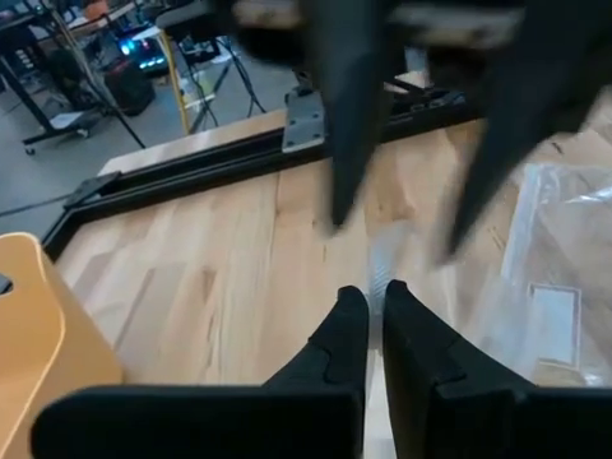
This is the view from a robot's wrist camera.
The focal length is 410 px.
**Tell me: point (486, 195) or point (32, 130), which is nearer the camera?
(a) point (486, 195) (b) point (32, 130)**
(a)

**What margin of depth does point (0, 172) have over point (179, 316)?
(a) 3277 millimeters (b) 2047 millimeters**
(a)

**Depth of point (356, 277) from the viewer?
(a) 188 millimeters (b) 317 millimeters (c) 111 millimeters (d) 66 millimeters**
(b)

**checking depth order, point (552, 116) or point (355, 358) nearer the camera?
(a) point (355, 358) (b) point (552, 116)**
(a)

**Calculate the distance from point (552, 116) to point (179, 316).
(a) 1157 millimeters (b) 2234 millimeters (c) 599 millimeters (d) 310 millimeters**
(d)

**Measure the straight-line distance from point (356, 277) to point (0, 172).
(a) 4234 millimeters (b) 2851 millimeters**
(a)

